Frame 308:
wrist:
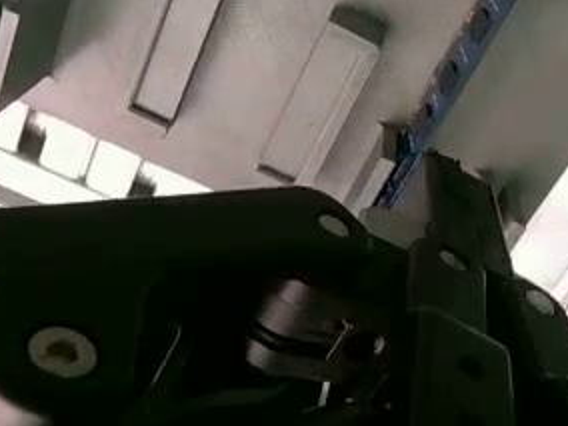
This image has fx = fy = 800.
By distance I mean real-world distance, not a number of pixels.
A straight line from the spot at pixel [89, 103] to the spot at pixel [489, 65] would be 5.0 in long.
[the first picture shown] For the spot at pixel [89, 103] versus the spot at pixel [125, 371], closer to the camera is the spot at pixel [125, 371].
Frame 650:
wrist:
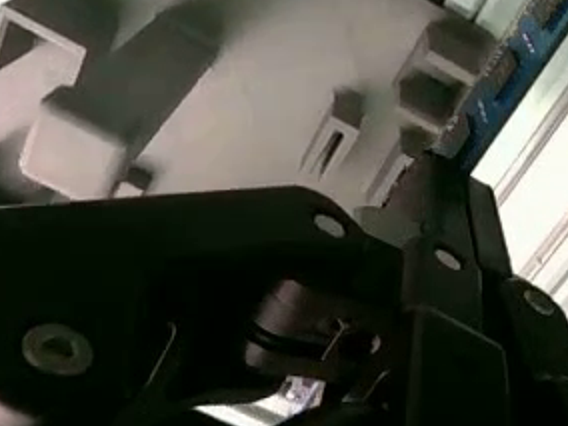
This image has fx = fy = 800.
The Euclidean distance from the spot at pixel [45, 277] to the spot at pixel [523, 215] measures 13.5 in.
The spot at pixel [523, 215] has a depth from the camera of 15.6 in.
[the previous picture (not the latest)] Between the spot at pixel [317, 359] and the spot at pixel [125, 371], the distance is 1.6 in.
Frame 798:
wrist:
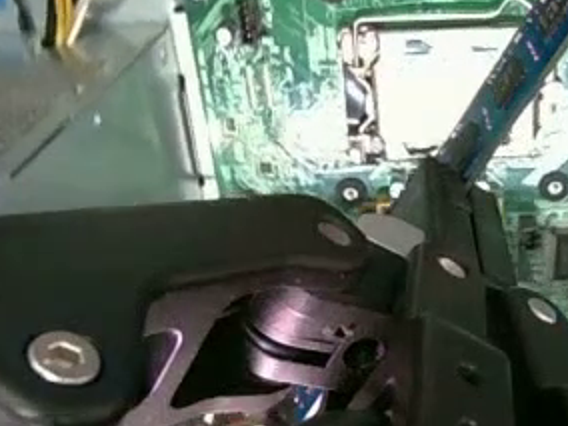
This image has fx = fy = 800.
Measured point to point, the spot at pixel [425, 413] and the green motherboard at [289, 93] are 8.3 in apart.
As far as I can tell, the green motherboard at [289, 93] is 11.1 in from the camera.
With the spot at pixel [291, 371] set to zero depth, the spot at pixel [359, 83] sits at 6.2 in.
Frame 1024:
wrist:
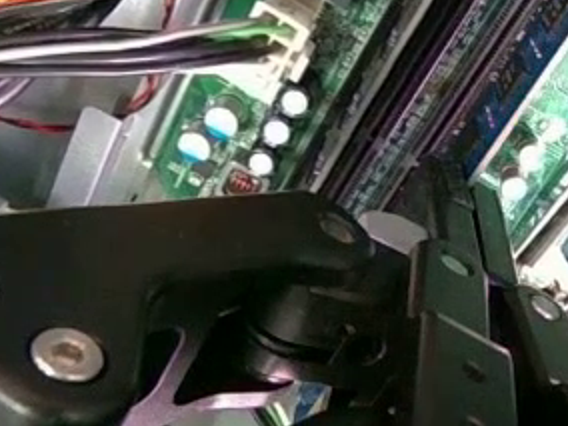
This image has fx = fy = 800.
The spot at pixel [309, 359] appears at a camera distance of 4.5 in.
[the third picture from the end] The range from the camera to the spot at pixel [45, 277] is 3.4 in.
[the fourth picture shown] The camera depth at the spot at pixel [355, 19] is 7.1 in.
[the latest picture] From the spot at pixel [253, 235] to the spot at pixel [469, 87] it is 3.6 in.
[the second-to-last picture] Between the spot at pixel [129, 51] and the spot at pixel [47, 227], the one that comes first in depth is the spot at pixel [47, 227].
